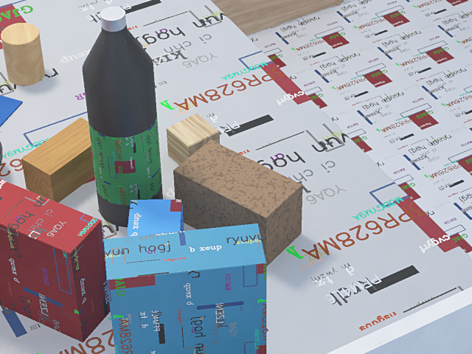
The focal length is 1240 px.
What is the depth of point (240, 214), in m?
1.561
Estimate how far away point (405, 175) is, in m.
2.686
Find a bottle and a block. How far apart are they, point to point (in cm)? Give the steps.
Bottle: at (122, 119), depth ~ 152.6 cm
Block: at (189, 137), depth ~ 170.4 cm
Offset in the image plane ~ 7.9 cm
Depth offset = 170.4 - 152.6 = 17.8 cm
Straight-line distance = sqrt(offset in the image plane**2 + depth offset**2) = sqrt(7.9**2 + 17.8**2) = 19.5 cm
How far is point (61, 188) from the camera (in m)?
1.678
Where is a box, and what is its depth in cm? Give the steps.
Pixel: (239, 196)
Edges: (175, 169), (300, 233)
Size in the image = sqrt((300 - 175)**2 + (233 - 169)**2) = 140 px
True size ~ 18.5 cm
Depth = focal length * true size / size in the image = 1240 * 18.5 / 140 = 163.9 cm
